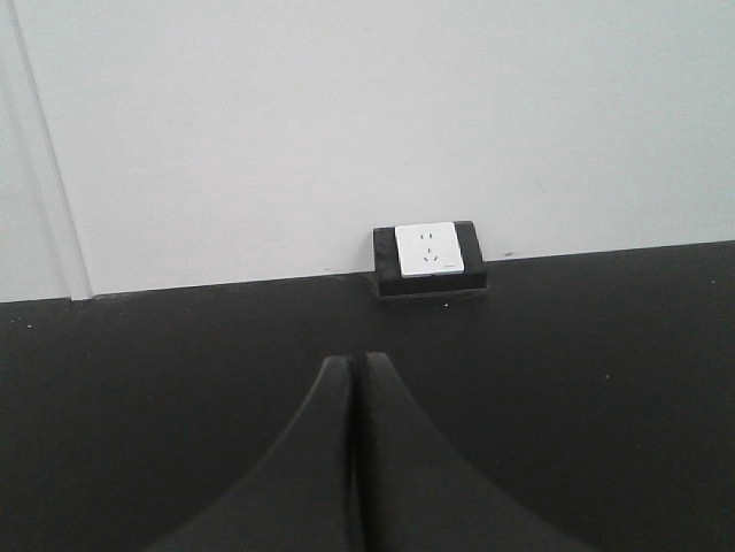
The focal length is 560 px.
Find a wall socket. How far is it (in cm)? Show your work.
Pixel: (430, 252)
Edges: (399, 252), (459, 247)
Span in the image = sqrt((459 - 399)^2 + (252 - 247)^2) = 60 px
Physical span: about 8.5 cm
Distance from the camera = focal length * physical span / span in the image = 560 * 8.5 / 60 = 79.3 cm
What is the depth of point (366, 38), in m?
0.72
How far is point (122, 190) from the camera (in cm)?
78.0
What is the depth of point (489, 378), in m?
0.57
